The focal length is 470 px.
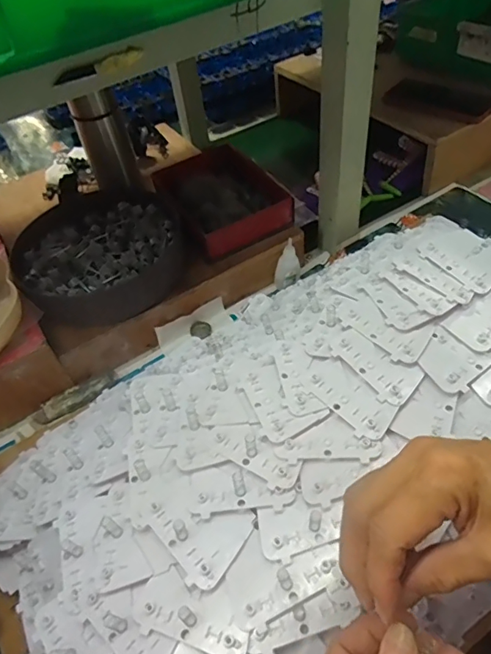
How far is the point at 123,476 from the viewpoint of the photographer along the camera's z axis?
1.336 feet

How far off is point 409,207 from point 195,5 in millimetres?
508

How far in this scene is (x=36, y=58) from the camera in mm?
283

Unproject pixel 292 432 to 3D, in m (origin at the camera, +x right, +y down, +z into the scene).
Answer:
(0.039, 0.087, 0.386)

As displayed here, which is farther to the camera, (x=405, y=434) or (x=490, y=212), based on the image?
(x=490, y=212)

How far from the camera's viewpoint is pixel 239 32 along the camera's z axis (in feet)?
1.447

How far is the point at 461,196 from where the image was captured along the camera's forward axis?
0.730 metres

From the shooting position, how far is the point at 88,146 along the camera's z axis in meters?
0.644

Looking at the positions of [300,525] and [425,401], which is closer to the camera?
[300,525]

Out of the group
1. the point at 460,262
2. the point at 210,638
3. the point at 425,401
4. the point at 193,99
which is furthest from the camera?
the point at 193,99

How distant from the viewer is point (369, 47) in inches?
18.41

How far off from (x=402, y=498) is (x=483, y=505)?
3.9 cm

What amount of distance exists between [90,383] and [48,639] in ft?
0.908

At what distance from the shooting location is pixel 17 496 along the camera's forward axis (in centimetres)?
44.7

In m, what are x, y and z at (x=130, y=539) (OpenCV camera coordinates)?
(-0.090, 0.167, 0.369)

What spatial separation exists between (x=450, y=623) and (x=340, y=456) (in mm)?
148

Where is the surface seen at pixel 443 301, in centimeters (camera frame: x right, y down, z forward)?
(18.7, -2.5, 44.4)

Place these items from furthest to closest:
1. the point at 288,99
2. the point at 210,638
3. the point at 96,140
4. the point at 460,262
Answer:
1. the point at 288,99
2. the point at 96,140
3. the point at 460,262
4. the point at 210,638

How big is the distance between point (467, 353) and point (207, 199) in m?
0.376

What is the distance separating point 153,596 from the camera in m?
0.340

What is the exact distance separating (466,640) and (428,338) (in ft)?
0.803

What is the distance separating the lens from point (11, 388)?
0.519m

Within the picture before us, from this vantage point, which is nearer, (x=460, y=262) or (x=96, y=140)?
(x=460, y=262)
